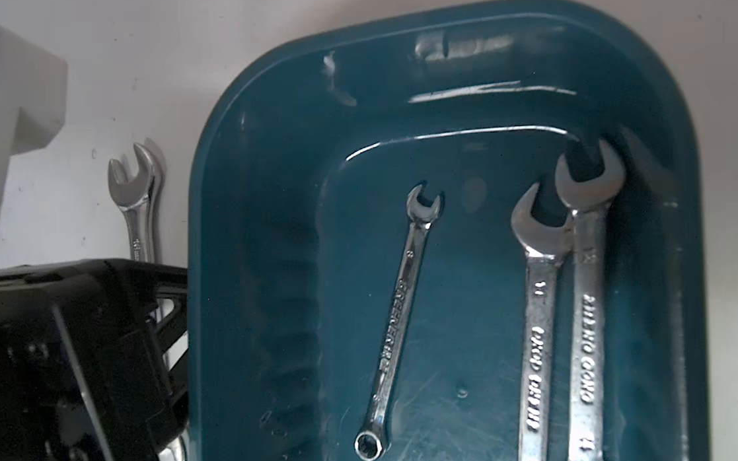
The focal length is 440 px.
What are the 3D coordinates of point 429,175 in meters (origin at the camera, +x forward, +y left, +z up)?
(0.199, -0.029, 0.023)

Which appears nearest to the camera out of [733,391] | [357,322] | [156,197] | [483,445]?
[733,391]

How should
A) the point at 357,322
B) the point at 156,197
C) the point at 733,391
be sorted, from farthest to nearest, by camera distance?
the point at 156,197 → the point at 357,322 → the point at 733,391

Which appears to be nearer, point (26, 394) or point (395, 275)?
point (26, 394)

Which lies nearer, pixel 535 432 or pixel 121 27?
pixel 535 432

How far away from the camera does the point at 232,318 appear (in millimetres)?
181

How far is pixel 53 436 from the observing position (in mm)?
150

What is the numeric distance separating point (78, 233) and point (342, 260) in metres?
0.174

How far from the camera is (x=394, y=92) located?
0.594ft

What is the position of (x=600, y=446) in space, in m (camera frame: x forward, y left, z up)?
(0.158, -0.092, -0.080)

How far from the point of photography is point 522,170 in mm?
181

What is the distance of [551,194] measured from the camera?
17.5 centimetres

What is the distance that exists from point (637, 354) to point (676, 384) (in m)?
0.045

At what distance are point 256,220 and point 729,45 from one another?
195mm

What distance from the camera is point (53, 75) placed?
0.161 meters

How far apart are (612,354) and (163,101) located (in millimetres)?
259

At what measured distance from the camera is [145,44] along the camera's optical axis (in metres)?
0.283

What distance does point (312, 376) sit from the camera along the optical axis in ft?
0.693

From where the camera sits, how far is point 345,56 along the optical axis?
162 millimetres

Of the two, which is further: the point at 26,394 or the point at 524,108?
the point at 524,108

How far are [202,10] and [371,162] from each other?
0.426ft

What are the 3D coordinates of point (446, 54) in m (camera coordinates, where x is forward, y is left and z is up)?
(0.153, -0.028, 0.055)

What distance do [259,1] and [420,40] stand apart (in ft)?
0.436
